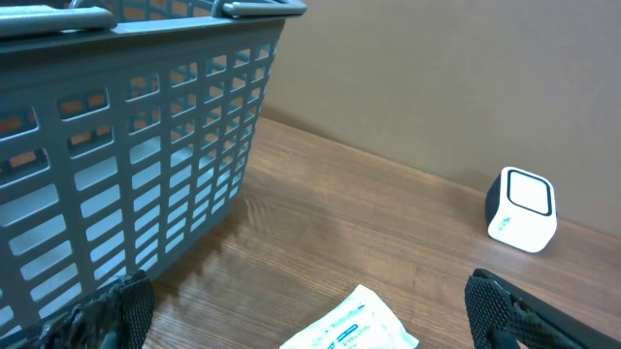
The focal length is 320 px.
Is the closest approach of the TCP's axis to the grey-blue plastic lattice basket at pixel (104, 76) within 2 inches? Write 1 for yes and 0 for no.
Answer: 0
Would the grey-blue plastic lattice basket at pixel (104, 76) remain out ahead of the end effector after it moves 2 inches forward? Write 1 for yes and 0 for no.
Answer: 1
